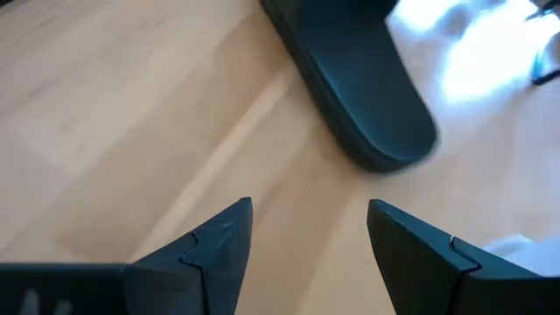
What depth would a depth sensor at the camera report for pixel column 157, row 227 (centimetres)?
15.1 cm
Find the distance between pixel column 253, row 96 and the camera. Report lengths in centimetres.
20.1 cm
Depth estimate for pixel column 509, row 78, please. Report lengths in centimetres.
33.7 cm
